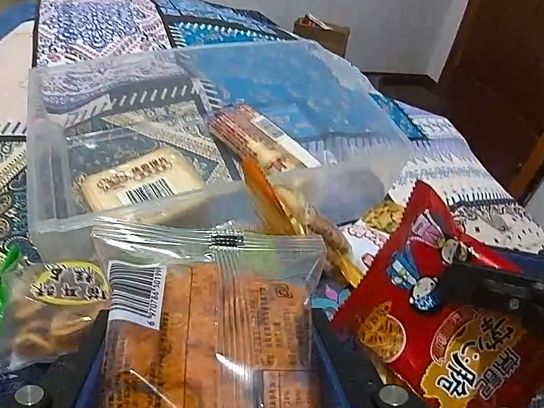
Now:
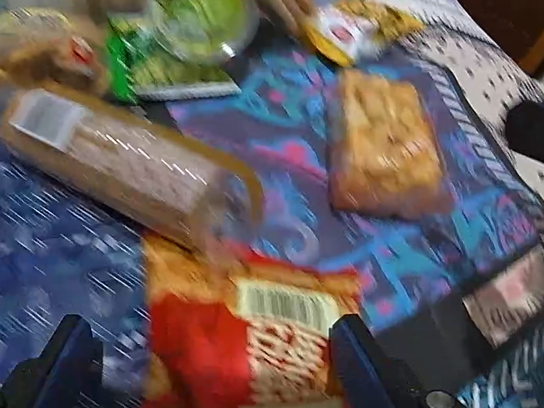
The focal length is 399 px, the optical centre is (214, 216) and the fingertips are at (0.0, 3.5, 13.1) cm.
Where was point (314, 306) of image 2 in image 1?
out of view
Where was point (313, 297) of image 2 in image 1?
out of view
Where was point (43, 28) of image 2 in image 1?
[80, 290]
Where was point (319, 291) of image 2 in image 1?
out of view
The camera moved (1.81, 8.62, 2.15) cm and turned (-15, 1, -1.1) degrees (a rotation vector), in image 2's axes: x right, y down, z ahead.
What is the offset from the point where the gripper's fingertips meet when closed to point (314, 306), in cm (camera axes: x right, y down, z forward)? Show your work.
Match in image 1: out of view, so can't triangulate
Depth by eye ≈ 12.6 cm
Right of the camera ≈ 3.3 cm
Down from the camera ≈ 3.0 cm
Offset = (right, down, depth) - fingertips = (3.3, 3.0, 12.6) - (0.0, 3.5, 13.1) = (3.3, -0.5, -0.5) cm
Between the fingers? maybe
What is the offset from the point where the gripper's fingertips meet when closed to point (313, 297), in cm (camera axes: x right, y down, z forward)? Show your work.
Match in image 1: out of view, so can't triangulate
Depth by eye ≈ 13.0 cm
Right of the camera = (x - centre x) × depth / focal length = (313 - 214) × 13.0 / 399 = 3.2 cm
Down from the camera = (y - centre y) × depth / focal length = (297 - 216) × 13.0 / 399 = 2.6 cm
Offset = (right, down, depth) - fingertips = (3.2, 2.6, 13.0) - (0.0, 3.5, 13.1) = (3.2, -0.9, -0.1) cm
Between the fingers? maybe
